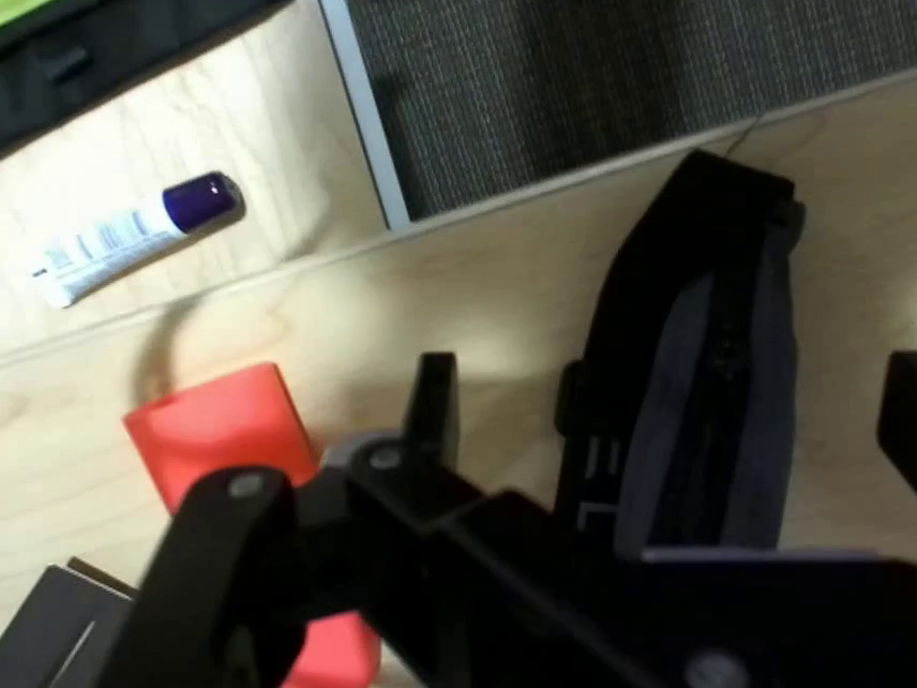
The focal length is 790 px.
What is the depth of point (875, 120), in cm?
22.0
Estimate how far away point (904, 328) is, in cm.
23.3
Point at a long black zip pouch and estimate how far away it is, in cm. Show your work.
Location: (677, 387)
Edge pixels: (584, 352), (795, 361)
Size in pixels = √((795 - 584)² + (361 - 352)²) = 211 px
Real size ≈ 5.8 cm
Depth = focal length × real size / size in pixels = 790 × 5.8 / 211 = 21.7 cm
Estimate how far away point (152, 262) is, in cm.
30.4
